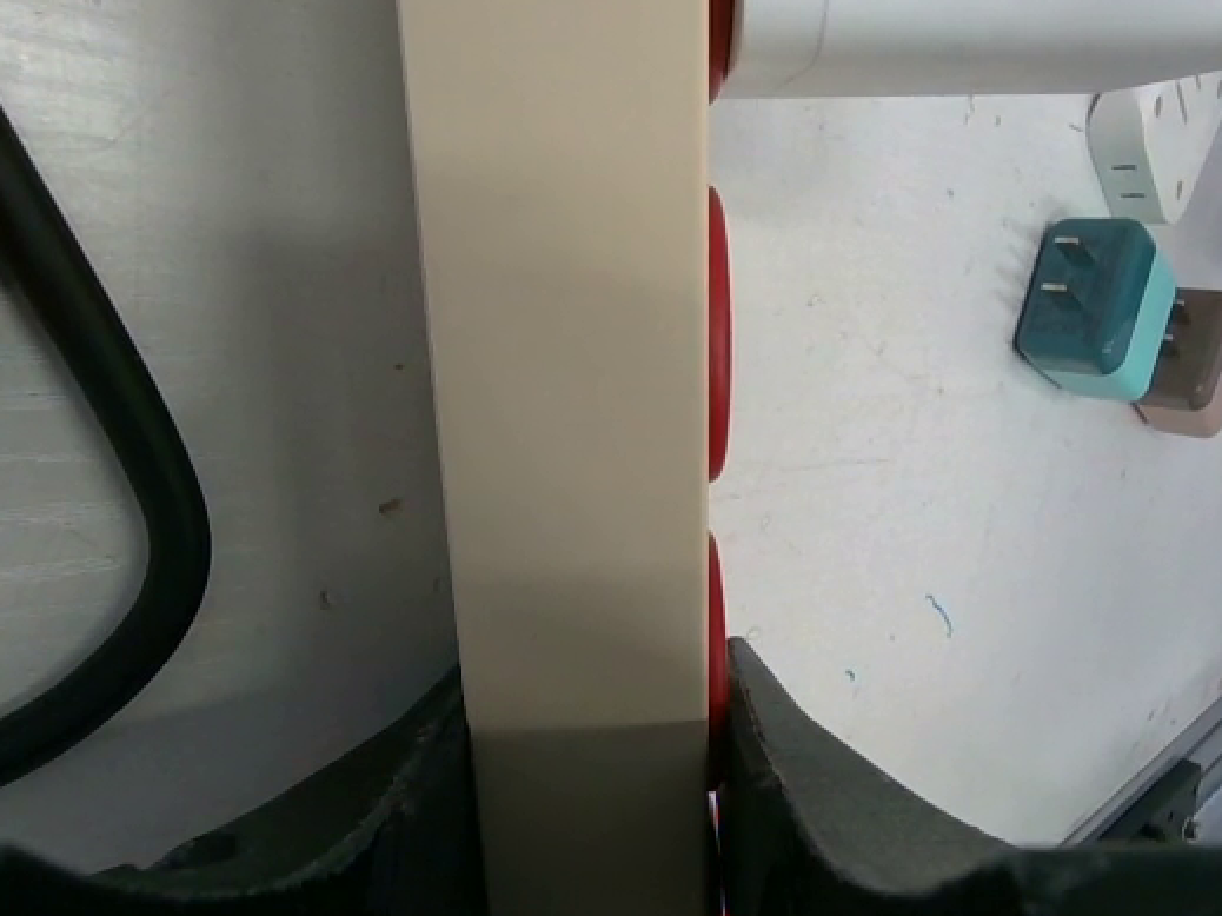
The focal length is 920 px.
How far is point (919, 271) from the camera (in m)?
0.217
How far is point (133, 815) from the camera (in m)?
0.116
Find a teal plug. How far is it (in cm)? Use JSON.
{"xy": [1098, 312], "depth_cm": 24.7}
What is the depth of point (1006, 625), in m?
0.299
